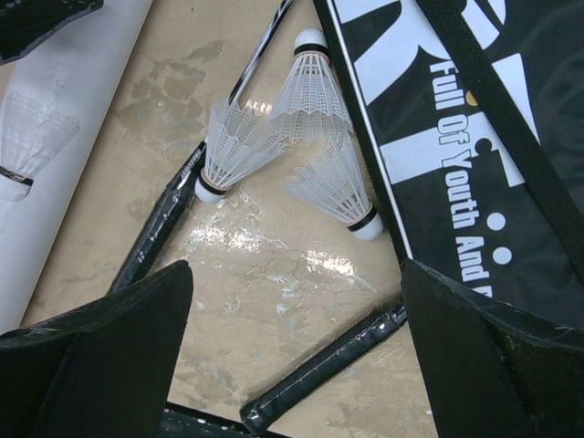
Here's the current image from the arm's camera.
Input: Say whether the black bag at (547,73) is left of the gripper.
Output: No
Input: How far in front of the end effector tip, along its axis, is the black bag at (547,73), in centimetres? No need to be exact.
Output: 14
